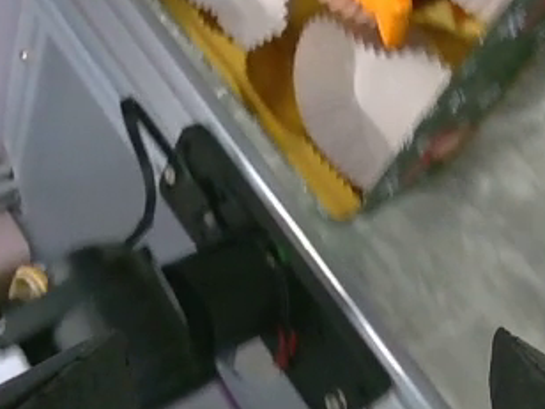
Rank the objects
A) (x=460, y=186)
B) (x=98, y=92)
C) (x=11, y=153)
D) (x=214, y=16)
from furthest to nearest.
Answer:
(x=11, y=153) > (x=98, y=92) > (x=214, y=16) > (x=460, y=186)

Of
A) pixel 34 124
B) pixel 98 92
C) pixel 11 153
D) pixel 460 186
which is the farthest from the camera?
pixel 11 153

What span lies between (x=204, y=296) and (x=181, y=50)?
15.4cm

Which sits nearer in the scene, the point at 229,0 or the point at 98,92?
the point at 229,0

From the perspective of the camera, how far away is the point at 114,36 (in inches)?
18.66

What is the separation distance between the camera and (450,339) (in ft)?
1.100

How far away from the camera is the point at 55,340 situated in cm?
31.8

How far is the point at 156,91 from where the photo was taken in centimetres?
45.8

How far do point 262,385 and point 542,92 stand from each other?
0.286 metres

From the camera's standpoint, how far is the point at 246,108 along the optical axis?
31.8 centimetres

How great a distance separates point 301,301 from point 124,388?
25.9 centimetres

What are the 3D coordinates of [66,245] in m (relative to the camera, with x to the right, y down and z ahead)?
(-0.182, 0.037, 0.634)

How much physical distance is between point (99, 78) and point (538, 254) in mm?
334

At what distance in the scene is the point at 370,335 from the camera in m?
0.374

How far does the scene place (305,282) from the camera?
39.4 centimetres

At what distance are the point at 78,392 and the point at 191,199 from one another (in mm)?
328

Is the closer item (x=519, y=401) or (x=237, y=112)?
(x=519, y=401)

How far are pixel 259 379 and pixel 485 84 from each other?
28.5cm

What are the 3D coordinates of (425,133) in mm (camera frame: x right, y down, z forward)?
(56, -26, 253)

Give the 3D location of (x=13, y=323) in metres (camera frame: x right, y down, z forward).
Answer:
(-0.116, 0.054, 0.319)

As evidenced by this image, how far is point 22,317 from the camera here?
0.320 metres

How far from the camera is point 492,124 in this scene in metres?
0.285

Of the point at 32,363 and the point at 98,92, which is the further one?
the point at 98,92
